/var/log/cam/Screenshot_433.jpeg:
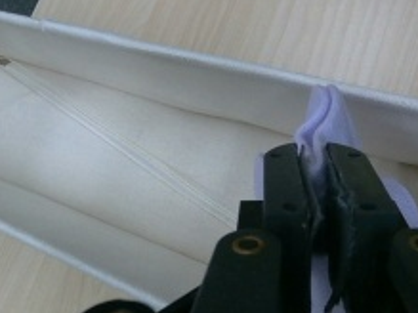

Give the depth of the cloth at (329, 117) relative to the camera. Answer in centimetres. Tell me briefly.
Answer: 12 cm from the camera.
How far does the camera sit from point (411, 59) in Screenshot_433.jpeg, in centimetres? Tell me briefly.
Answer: About 24 cm.
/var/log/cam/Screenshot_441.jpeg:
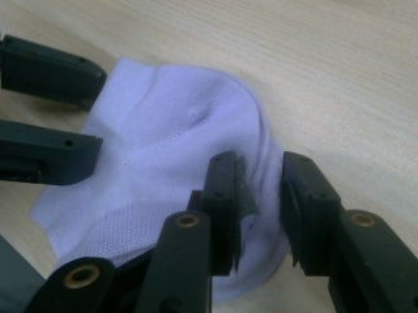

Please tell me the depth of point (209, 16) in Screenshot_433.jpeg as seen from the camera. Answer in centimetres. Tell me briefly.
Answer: Estimated at 31 cm.
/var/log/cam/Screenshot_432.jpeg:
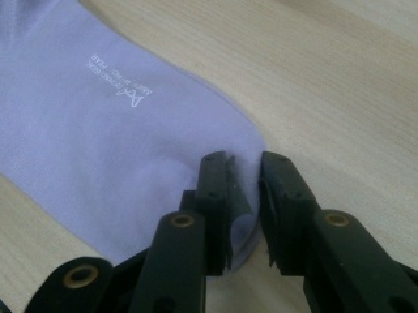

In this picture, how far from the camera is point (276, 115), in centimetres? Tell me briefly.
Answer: 12 cm, roughly.
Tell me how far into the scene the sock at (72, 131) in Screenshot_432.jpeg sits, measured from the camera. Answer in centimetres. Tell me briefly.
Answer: The camera is 12 cm from the sock at (72, 131) in Screenshot_432.jpeg.
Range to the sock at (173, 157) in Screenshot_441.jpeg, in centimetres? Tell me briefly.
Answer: Depth: 10 cm.
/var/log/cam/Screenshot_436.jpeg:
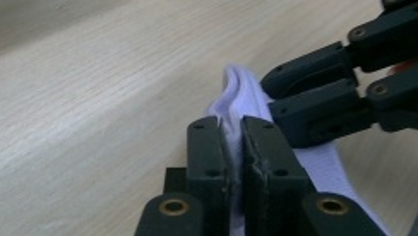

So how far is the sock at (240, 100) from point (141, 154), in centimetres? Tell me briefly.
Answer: Straight line: 4 cm.
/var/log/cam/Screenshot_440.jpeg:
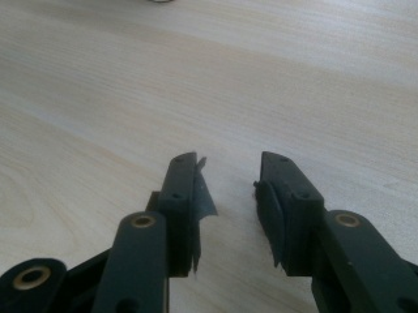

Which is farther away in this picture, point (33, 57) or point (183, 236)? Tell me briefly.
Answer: Farther: point (33, 57)
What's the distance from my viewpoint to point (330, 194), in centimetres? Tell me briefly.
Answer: 12 cm from the camera.
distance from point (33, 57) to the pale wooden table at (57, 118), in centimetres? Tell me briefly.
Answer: They're about 6 cm apart.
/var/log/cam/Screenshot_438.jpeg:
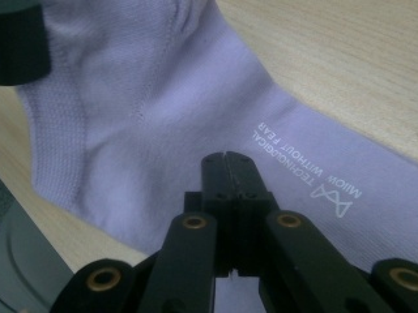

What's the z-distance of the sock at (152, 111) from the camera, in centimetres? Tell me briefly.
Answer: I'd estimate 12 cm.
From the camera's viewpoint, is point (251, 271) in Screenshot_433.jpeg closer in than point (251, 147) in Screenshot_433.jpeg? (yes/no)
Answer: Yes.
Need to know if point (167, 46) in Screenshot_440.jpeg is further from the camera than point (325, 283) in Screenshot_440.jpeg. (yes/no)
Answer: Yes.
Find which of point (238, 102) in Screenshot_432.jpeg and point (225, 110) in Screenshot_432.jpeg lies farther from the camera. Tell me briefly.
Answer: I'd go with point (238, 102) in Screenshot_432.jpeg.
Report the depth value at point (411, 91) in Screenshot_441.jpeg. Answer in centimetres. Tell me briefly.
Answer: Roughly 10 cm from the viewpoint.
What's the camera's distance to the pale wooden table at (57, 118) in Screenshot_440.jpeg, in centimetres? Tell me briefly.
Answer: The depth is 16 cm.
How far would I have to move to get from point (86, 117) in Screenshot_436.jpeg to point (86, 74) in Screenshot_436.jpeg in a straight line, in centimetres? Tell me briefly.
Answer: Estimated: 2 cm.
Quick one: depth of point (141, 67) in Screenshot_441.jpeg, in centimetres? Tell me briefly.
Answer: Roughly 11 cm from the viewpoint.
